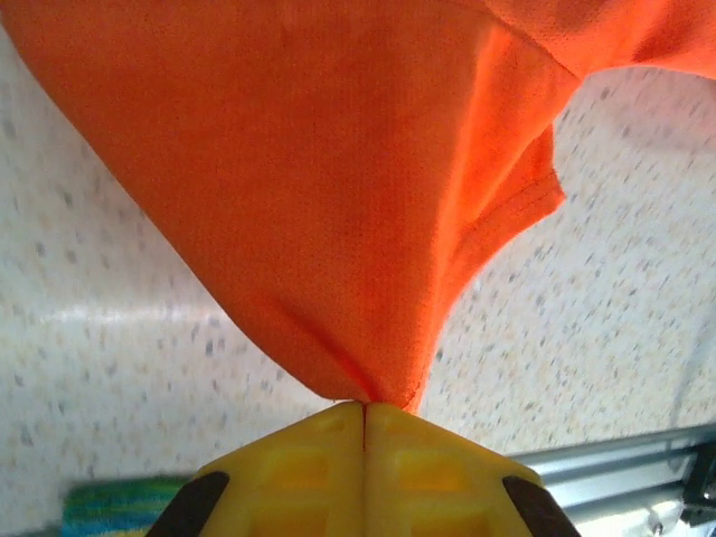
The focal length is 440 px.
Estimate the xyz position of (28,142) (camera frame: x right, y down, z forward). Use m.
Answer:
(-0.092, -0.035, 0.120)

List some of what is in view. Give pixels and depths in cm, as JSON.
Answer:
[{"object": "orange cloth", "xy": [337, 201], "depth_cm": 13.8}]

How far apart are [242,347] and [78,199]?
0.236ft

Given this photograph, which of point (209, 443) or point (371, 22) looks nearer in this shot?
point (371, 22)

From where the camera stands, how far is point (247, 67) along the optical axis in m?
0.131

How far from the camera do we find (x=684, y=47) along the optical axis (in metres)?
0.181

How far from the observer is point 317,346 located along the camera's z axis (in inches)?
4.94

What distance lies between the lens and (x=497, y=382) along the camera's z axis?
0.716 feet

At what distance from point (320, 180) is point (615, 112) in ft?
0.489

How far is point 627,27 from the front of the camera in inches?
6.60

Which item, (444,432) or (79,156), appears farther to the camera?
(79,156)

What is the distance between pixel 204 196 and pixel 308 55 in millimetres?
55

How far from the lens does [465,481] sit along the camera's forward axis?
64mm

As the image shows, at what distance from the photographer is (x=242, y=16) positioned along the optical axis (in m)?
0.127

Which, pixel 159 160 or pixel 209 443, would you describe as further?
pixel 209 443

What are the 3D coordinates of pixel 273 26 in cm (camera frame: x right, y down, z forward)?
(-2.6, -7.3, 13.1)

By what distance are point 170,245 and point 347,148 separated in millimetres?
66

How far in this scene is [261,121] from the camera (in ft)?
0.439
